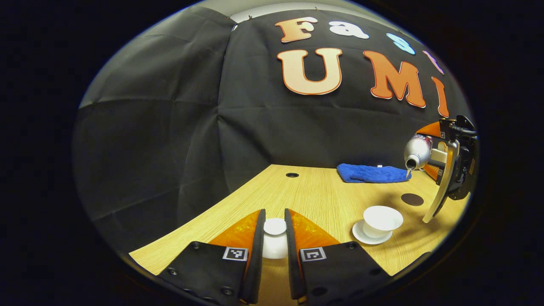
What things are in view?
Table, white cup and saucer, blue cloth, grippers, silvery container, black curtain, wall letters
What's the distance from my viewpoint to the cloth near [373, 173]? Measure in centimetres. Roughly is fine.
46
By how much does the camera's distance to the point at [349, 83] exceed its distance to the point near [274, 238]? Measure in centimetres. Roughly is fine.
37
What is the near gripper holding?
A small white, round-topped object
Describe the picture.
A fisheye view shows a wooden table with a white cup on a saucer and a blue cloth, a gripper in front, another gripper with a silvery container at the right, and colourful letters on a black curtain behind.
